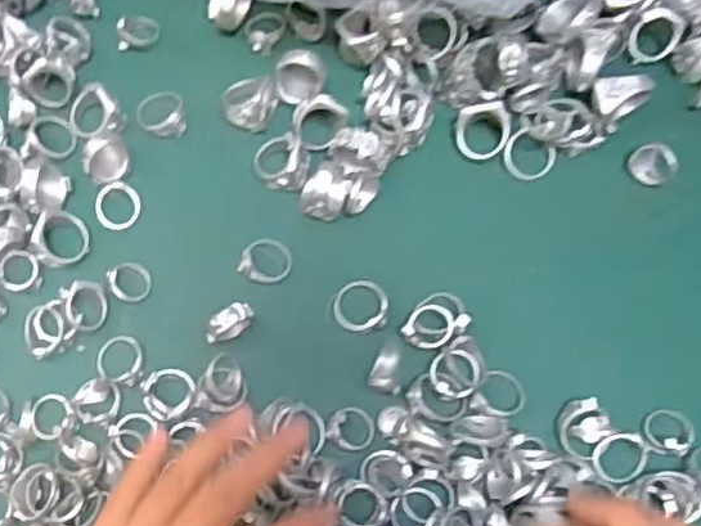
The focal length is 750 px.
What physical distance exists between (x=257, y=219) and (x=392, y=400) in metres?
0.114

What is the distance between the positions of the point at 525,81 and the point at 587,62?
1.17 inches

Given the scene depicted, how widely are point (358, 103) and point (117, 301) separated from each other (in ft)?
0.540

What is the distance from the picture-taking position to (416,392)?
1.174 feet

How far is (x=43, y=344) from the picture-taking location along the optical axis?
13.14 inches

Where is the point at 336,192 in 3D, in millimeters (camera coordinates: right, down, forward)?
(-10, -32, 381)

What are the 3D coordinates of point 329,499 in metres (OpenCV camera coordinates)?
(-0.010, 0.108, 0.334)

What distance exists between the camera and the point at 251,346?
0.363 m

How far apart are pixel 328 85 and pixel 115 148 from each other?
0.117 meters

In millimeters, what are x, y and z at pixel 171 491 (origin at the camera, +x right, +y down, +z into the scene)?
(-66, 84, 259)

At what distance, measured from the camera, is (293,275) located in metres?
0.383

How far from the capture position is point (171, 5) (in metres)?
0.416

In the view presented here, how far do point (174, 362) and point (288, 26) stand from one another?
0.613ft

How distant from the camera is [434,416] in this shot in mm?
355

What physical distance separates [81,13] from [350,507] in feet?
0.944

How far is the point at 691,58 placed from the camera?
435 millimetres

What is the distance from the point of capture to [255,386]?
35.3 centimetres

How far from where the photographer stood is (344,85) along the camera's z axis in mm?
419
